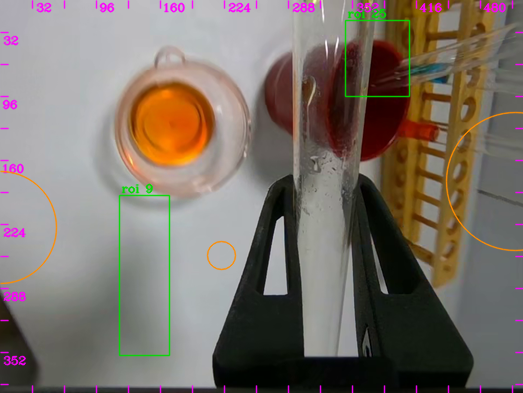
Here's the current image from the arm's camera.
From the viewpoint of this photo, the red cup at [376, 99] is 27.3 centimetres away.
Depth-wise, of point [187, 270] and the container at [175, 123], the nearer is the container at [175, 123].
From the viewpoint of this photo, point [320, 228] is 16.3 centimetres away.
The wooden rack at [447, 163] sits 31.6 centimetres from the camera.
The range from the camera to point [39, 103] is 22.4 centimetres.
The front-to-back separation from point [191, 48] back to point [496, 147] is 22.4 centimetres.
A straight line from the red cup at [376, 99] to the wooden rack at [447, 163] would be 10.4 centimetres long.
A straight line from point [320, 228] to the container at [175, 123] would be 15.5 centimetres long.
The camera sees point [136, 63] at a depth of 24.3 centimetres.
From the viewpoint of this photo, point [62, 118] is 23.2 centimetres away.
